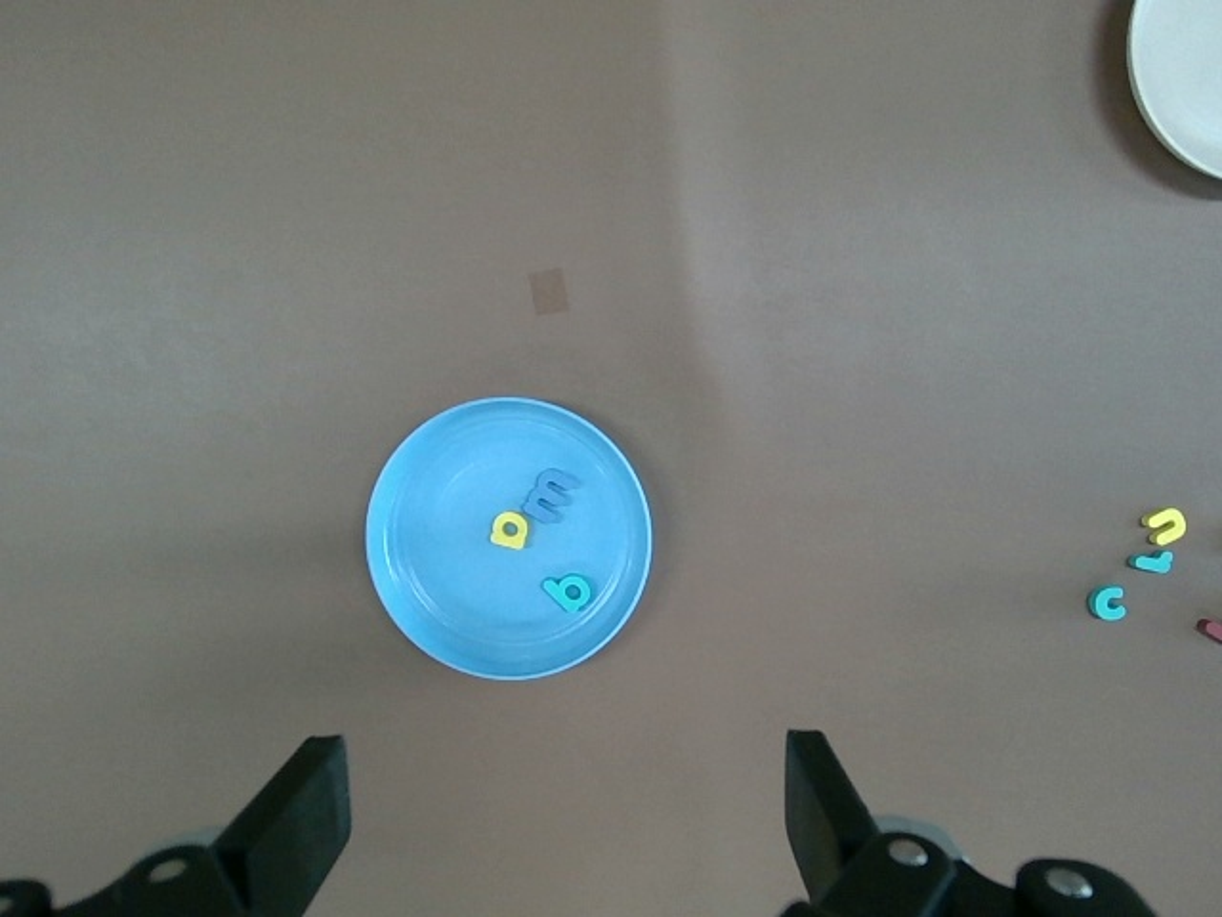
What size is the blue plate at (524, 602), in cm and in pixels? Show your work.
Real size ≈ 19.7 cm
Opposite edges: (367, 538), (652, 538)
Size in pixels = 652 - 367 = 285 px
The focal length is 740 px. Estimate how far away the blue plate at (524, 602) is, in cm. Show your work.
Distance from the camera = focal length * real size / size in pixels = 740 * 19.7 / 285 = 51.2 cm
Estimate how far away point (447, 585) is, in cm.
53.4
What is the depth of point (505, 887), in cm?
56.2
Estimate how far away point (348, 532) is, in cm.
53.6
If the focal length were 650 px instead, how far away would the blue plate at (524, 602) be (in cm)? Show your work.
Distance from the camera = focal length * real size / size in pixels = 650 * 19.7 / 285 = 44.9 cm
